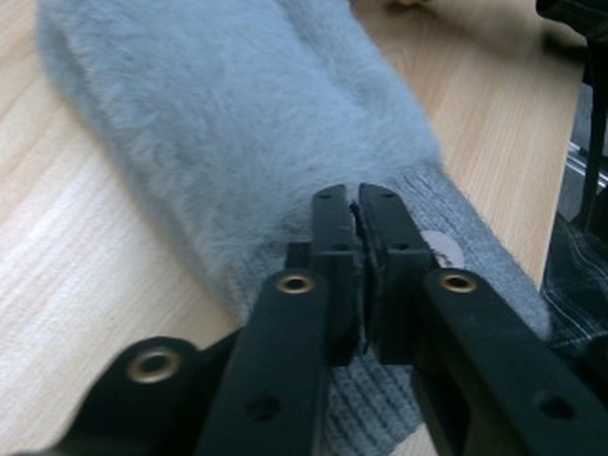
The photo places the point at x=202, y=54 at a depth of 15.6 cm.
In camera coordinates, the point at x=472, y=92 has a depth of 24.5 cm.
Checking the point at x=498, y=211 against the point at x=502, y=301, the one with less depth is the point at x=502, y=301.
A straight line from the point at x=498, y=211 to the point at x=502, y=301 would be 15.4 cm long.
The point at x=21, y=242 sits 15.4 cm from the camera.
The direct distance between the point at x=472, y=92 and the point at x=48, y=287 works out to 23.9 cm.
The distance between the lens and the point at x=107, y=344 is 14.5 cm.
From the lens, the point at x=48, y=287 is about 14.9 cm away.
